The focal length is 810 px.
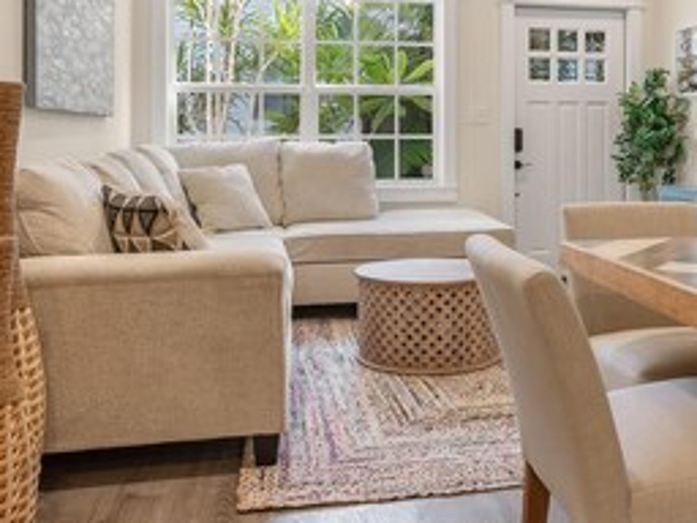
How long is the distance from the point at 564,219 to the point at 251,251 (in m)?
0.94

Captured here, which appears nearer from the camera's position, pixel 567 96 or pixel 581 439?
pixel 581 439

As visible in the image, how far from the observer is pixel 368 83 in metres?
5.65

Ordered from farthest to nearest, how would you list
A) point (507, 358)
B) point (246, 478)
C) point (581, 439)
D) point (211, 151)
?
point (211, 151) > point (246, 478) > point (507, 358) > point (581, 439)

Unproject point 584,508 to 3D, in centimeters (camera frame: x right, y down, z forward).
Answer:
(38, 39, 134)

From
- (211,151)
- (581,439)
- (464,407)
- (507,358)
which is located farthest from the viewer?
(211,151)

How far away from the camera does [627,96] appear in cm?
546

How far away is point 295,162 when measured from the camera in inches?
205

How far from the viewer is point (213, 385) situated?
8.44ft

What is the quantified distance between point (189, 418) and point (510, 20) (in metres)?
3.96

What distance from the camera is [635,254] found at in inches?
70.2

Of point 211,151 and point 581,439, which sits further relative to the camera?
point 211,151

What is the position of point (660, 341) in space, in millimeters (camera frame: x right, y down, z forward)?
(801, 205, 2048)

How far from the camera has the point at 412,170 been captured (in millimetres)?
5776

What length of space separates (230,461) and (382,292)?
42.6 inches

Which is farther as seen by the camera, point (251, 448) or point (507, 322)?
point (251, 448)

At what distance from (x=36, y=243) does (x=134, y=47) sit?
3018 mm

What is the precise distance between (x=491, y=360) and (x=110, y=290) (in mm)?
1769

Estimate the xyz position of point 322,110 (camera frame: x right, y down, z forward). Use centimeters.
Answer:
(-17, -107, 568)

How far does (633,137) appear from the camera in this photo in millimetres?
5403

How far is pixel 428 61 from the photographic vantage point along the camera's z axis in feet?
18.5

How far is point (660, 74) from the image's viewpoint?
17.3 feet

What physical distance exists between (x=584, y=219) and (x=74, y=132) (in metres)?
2.64
